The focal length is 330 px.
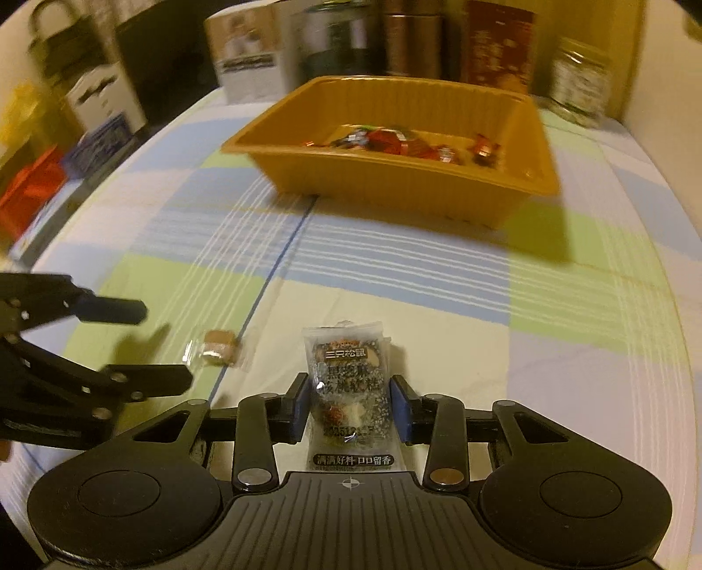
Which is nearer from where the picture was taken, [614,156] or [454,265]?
[454,265]

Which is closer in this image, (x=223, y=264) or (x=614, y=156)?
(x=223, y=264)

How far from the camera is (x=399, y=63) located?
394 mm

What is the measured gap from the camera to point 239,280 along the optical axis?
238 mm

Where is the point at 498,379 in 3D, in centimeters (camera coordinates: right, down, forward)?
(8.4, 4.4, 17.3)

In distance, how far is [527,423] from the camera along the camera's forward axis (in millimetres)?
76

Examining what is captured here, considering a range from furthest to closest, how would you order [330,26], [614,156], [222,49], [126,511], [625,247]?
1. [222,49]
2. [330,26]
3. [614,156]
4. [625,247]
5. [126,511]

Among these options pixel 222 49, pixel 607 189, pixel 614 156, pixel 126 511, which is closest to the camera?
pixel 126 511

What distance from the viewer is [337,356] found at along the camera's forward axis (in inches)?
5.52

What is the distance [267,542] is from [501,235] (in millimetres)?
255

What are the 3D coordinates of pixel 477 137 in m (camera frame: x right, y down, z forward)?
(0.136, -0.182, 0.308)

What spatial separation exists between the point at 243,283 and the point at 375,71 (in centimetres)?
42.2

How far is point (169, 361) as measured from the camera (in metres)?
0.200

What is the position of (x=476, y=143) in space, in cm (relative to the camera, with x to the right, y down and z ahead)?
(13.2, -17.1, 30.4)

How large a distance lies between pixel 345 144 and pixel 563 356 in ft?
0.876

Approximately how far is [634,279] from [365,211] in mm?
244

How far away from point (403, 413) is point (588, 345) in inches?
6.27

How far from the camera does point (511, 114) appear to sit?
0.289 metres

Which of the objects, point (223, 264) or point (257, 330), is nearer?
point (257, 330)

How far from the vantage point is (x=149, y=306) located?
0.755 feet

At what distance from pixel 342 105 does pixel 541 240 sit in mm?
286

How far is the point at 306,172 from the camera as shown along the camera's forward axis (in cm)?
25.1

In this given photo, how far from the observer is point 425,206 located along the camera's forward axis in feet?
0.805
